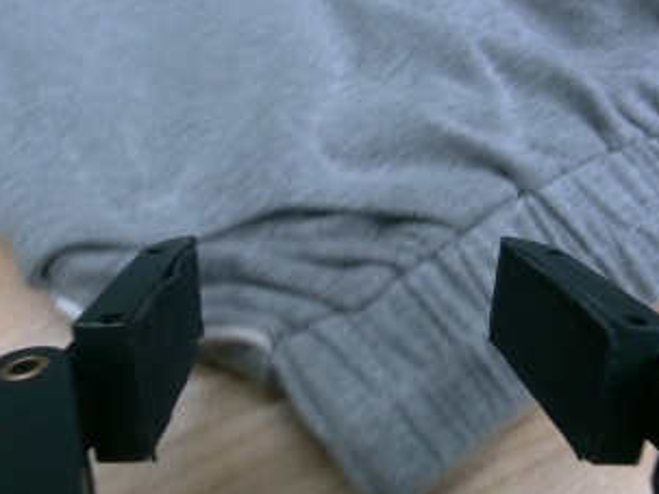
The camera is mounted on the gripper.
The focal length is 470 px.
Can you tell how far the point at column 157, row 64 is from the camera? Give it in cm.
approximately 15.8 cm
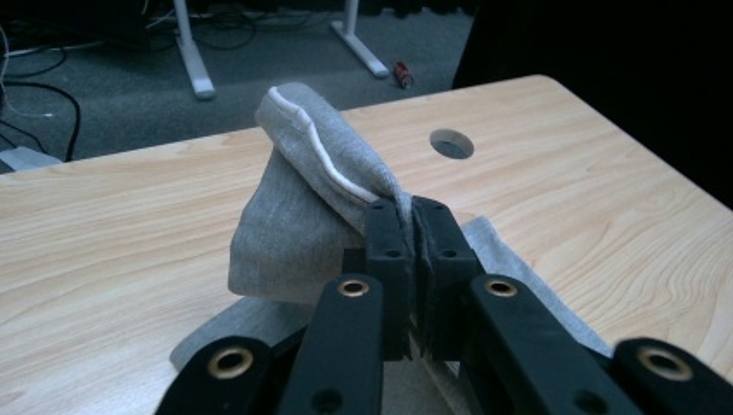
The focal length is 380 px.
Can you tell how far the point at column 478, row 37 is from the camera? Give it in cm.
approximately 130.2 cm
